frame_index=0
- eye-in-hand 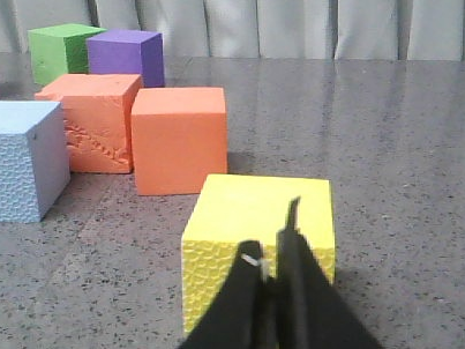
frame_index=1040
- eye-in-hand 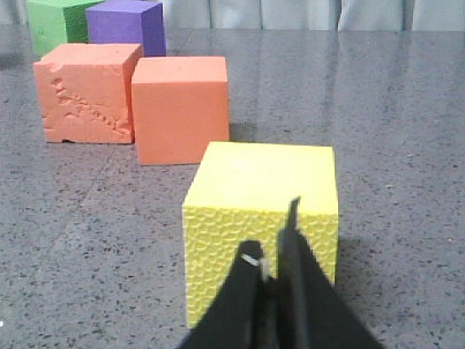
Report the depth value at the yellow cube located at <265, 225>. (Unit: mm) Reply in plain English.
About 220 millimetres.
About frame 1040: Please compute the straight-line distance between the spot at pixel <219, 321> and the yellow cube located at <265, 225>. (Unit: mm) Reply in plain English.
Looks like 137 millimetres.
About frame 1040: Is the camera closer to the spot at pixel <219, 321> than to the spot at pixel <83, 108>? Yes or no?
yes
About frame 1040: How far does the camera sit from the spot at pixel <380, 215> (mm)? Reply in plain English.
About 325 millimetres.
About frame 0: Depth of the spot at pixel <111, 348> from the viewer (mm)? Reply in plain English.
Depth: 260 millimetres.
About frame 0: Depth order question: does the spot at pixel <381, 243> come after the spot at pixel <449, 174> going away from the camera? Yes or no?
no
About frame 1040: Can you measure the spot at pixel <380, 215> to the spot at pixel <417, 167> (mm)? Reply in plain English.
Close to 71 millimetres.
